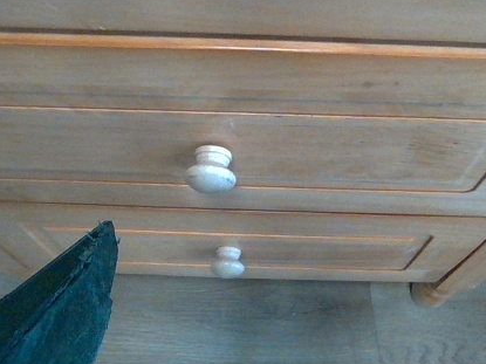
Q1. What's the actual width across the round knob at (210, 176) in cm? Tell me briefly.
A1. It measures about 1.9 cm.

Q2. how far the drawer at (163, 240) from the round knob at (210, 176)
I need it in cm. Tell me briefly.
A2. 15.1 cm

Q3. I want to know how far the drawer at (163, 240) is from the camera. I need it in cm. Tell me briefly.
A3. It's 34.6 cm away.

